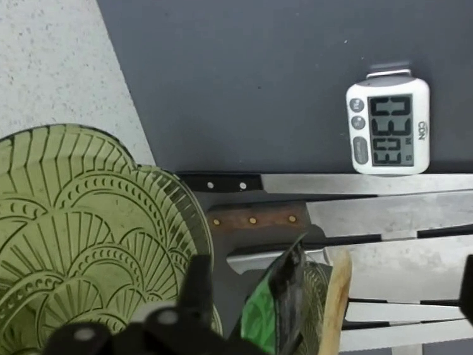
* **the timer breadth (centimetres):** 6.1
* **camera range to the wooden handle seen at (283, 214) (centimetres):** 46.8
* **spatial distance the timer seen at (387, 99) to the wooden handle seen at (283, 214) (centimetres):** 15.8
